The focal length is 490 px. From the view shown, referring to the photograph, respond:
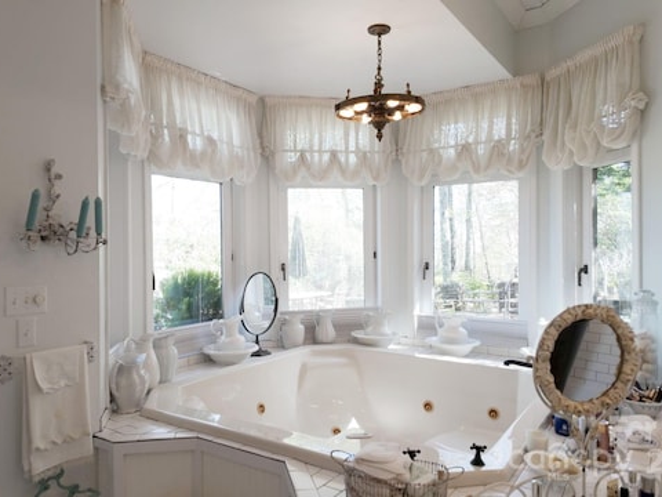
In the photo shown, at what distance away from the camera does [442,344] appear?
11.3ft

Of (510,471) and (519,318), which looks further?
(519,318)

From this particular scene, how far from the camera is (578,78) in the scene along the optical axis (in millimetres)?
2917

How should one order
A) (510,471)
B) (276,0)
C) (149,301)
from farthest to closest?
1. (149,301)
2. (276,0)
3. (510,471)

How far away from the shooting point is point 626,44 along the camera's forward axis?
2598 millimetres

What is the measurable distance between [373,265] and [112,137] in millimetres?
2094

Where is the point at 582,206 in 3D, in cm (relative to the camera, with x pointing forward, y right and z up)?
(316, 157, 26)

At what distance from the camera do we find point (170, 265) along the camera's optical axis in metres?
3.05

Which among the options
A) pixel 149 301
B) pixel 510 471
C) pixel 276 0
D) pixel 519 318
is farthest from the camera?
pixel 519 318

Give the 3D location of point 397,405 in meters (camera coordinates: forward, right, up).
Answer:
(3.41, 0.45, -1.07)

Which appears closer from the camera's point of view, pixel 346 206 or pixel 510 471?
pixel 510 471

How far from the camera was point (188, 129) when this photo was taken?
293 centimetres

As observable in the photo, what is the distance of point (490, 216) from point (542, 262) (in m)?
0.49

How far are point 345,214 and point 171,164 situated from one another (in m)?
1.48

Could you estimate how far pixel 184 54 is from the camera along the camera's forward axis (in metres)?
2.75

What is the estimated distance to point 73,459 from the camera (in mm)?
1928

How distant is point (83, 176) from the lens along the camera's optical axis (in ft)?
6.67

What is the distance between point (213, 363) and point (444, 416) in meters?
1.54

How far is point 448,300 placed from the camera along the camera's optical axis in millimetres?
3758

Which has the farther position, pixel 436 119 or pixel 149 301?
pixel 436 119

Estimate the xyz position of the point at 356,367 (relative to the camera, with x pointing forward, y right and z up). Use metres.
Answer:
(3.52, 0.18, -0.85)

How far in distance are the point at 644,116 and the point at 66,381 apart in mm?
2945

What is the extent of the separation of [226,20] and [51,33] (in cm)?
80
